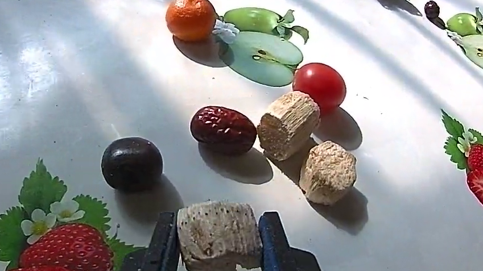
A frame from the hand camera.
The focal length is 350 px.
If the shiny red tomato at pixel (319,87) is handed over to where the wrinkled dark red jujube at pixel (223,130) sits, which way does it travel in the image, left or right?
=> left
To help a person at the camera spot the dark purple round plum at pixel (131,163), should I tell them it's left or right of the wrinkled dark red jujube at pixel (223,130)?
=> left
